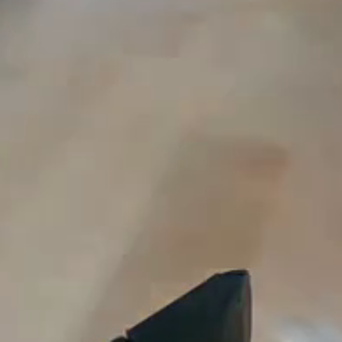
Prompt: Is it the spot at (127, 99) or the spot at (242, 179) that's closer to the camera?
Response: That's the spot at (242, 179).

Prompt: How far away does the spot at (43, 40) sit from the point where this was shot (centimetres)?
Response: Roughly 33.0 cm.

Prompt: The spot at (111, 14) is how far from the camera (centimetres)?
Response: About 34.3 cm.

Prompt: Depth of the spot at (225, 234) from the viewer (centimetres)?
Response: Approximately 21.9 cm.

Prompt: Estimate the distance from the camera to the spot at (242, 74). Give it in centimetres.
Response: It's about 29.0 cm away.

Prompt: Can you tell how far the spot at (80, 158) is from the camera (centimetres)?
Response: Somewhere near 25.9 cm.

